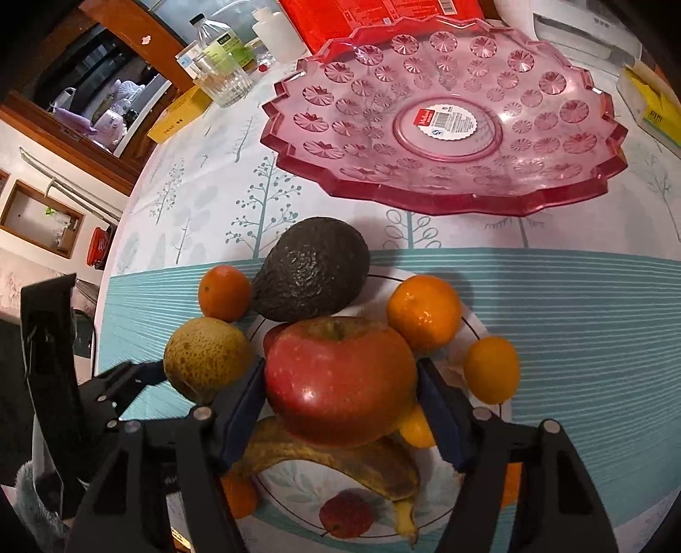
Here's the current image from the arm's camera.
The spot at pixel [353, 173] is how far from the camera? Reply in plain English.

I'd estimate 13.1 cm.

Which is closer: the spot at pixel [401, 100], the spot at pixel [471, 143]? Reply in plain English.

Pretty sure it's the spot at pixel [471, 143].

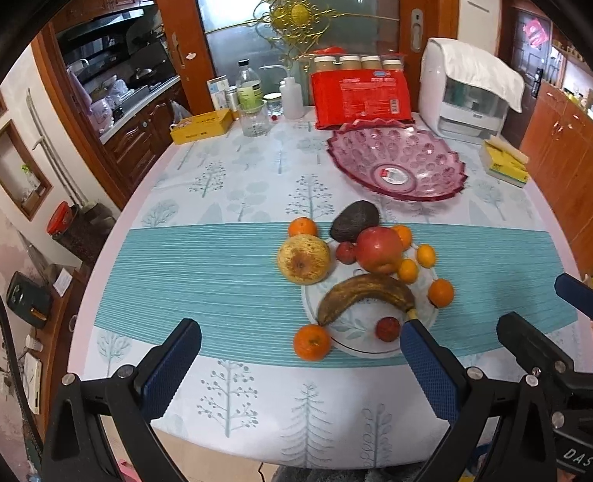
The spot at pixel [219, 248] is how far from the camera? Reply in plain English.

I'd estimate 38.1 cm.

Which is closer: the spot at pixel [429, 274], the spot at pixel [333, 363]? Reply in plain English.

Pretty sure it's the spot at pixel [333, 363].

